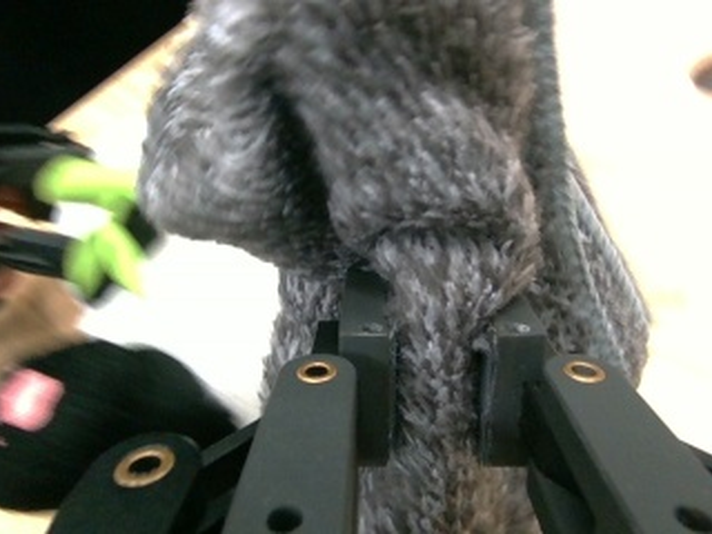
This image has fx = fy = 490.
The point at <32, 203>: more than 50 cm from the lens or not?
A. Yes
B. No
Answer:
B
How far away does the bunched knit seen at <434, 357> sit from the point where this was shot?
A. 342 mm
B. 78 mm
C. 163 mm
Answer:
B
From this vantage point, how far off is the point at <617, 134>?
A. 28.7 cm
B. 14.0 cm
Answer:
A
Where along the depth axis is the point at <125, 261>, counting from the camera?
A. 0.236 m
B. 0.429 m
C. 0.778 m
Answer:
A
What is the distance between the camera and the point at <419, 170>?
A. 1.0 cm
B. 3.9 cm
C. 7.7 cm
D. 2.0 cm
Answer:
C
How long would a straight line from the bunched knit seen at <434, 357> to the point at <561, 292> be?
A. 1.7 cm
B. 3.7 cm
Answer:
B
